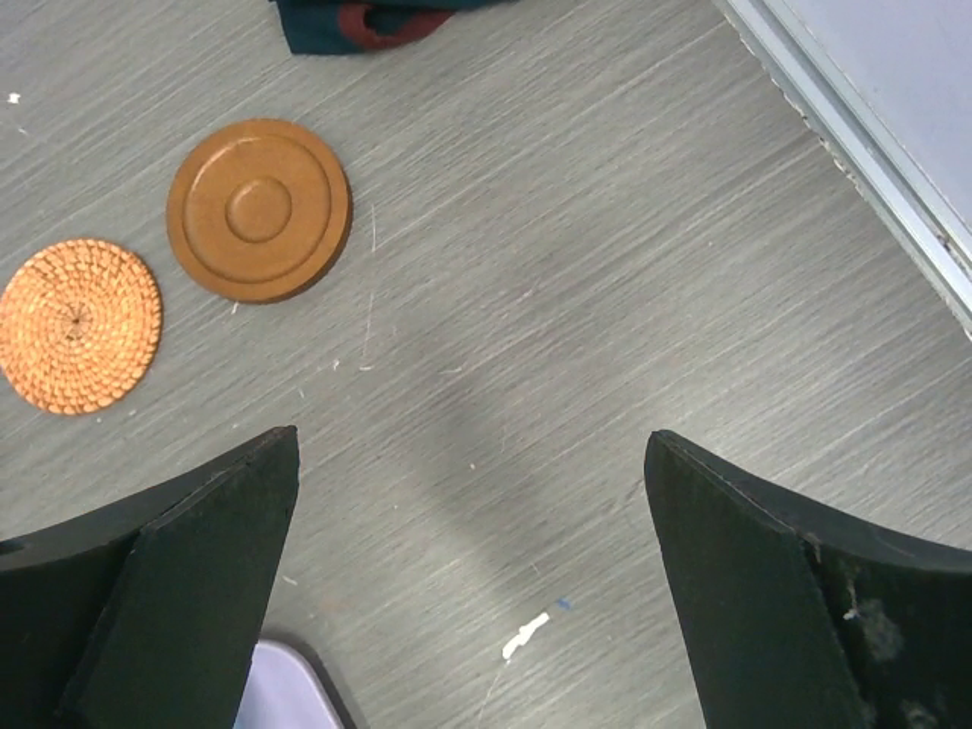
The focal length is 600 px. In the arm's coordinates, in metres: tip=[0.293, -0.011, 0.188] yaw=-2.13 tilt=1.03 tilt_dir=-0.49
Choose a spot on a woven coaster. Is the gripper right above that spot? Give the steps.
Woven coaster: at (82, 304)
Where the gripper would land: (513, 454)
Error right in the picture ≈ -0.256 m
Error up in the picture ≈ 0.090 m
Picture right, in the arm's axes = (cos(yaw), sin(yaw)) = (cos(-2.13), sin(-2.13)) = (-0.531, -0.848)
Picture up, in the arm's axes = (-sin(yaw), cos(yaw)) = (0.848, -0.531)
Move = error right × picture right + error up × picture up = -0.256 × (-0.531, -0.848) + 0.090 × (0.848, -0.531) = (0.212, 0.169) m
Target = tip + move = (0.293, -0.011) + (0.212, 0.169) = (0.505, 0.158) m
Distance to move = √(0.212² + 0.169²) = 0.271 m
Lined up (within 0.02 m)? 0.271 ≥ 0.02, so no
